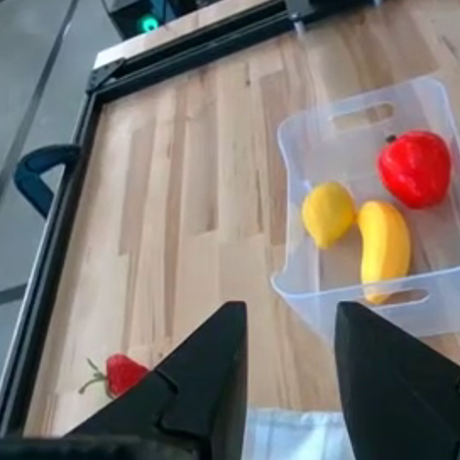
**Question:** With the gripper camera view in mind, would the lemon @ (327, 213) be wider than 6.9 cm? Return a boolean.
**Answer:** False

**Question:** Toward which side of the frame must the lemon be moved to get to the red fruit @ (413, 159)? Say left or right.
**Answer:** Right

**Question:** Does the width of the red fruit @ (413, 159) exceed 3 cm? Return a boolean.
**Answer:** True

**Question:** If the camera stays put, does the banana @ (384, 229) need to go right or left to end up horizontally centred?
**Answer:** Left

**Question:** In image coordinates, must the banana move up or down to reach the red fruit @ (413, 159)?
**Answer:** Up

